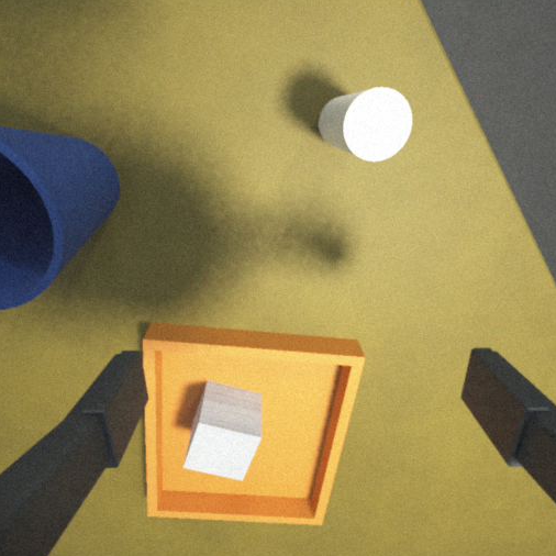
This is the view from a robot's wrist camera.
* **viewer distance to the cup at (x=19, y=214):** 17.8 centimetres
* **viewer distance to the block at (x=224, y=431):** 21.7 centimetres
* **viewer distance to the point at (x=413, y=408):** 27.0 centimetres
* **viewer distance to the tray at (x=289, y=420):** 26.6 centimetres
